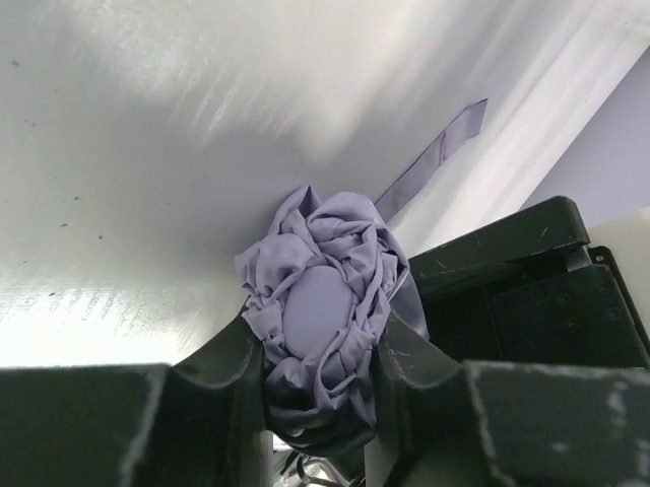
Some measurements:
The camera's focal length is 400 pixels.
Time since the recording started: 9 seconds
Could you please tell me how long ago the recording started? 9 seconds ago
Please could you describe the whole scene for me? Dark gripper jaws at the bottom hold a gathered bundle of greyish-lavender fabric with a smooth, rounded centre. Behind it is a pale, shiny surface with small dark specks and a thin greyish strip lying across it. A black angular object is on the right.
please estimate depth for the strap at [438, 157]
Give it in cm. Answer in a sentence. From the viewpoint of this photo, the strap at [438, 157] is 21.3 centimeters away.
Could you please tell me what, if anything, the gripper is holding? The gripper is holding a bunched-up piece of greyish-lavender fabric.
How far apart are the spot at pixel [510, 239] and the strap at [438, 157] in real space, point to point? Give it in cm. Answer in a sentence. distance from the spot at pixel [510, 239] to the strap at [438, 157] is roughly 7.6 centimeters
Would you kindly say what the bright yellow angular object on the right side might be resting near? That angular object is black, not yellow.
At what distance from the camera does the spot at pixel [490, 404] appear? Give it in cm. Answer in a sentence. The camera is separated from the spot at pixel [490, 404] by 3.5 centimeters.
